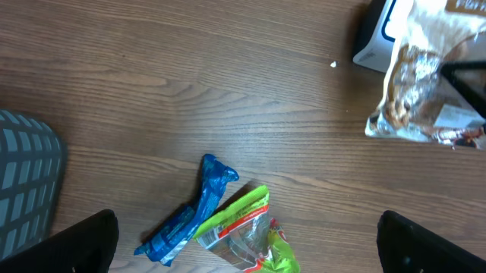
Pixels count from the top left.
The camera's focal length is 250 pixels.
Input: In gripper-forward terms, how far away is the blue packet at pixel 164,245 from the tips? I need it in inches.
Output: 6.7 inches
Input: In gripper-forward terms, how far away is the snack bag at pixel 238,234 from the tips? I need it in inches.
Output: 7.1 inches
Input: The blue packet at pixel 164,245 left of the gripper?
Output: yes
